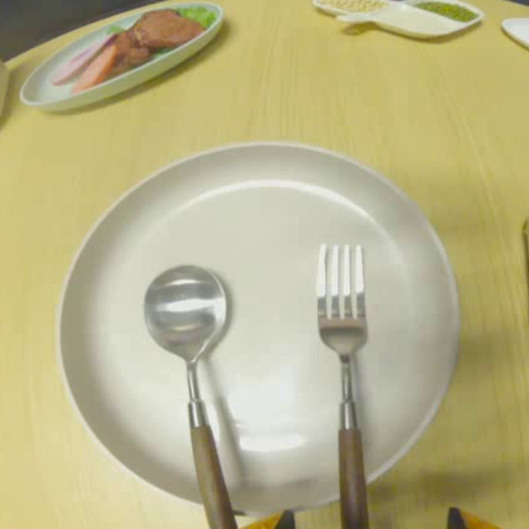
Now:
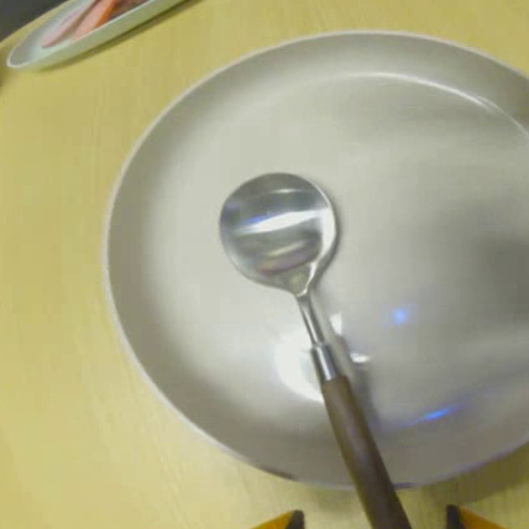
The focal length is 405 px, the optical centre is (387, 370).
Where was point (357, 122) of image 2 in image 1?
[262, 227]
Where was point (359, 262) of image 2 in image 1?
[241, 342]
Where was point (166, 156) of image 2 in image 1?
[117, 236]
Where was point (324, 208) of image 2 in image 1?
[220, 298]
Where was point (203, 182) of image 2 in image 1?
[140, 262]
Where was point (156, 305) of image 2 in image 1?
[90, 355]
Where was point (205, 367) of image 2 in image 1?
[118, 408]
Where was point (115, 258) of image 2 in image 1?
[67, 313]
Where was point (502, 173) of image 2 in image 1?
[367, 278]
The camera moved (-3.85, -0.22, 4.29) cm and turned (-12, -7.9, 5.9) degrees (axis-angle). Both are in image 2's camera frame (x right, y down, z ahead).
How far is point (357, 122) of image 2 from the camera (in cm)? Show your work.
Same point in image 1: (262, 227)
Lens distortion: too large to triangulate
Depth by eye ≈ 14.0 cm
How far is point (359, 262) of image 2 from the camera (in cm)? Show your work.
Same point in image 1: (241, 342)
Lens distortion: too large to triangulate
Depth by eye ≈ 15.1 cm
